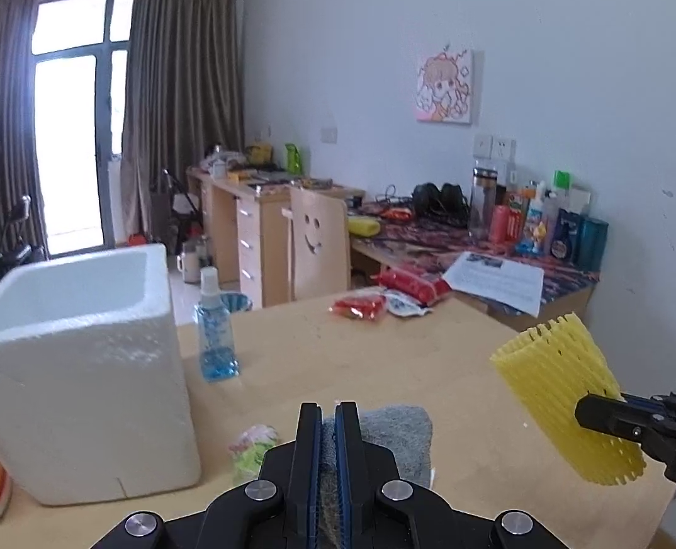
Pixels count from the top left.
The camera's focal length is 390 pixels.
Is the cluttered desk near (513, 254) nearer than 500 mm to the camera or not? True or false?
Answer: False
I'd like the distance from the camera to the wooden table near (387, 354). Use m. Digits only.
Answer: 0.496
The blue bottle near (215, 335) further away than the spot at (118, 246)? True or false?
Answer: False
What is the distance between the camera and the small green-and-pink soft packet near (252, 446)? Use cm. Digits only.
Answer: 28.5
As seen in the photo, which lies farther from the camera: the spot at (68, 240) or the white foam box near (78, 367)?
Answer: spot at (68, 240)
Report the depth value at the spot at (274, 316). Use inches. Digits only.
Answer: 22.8
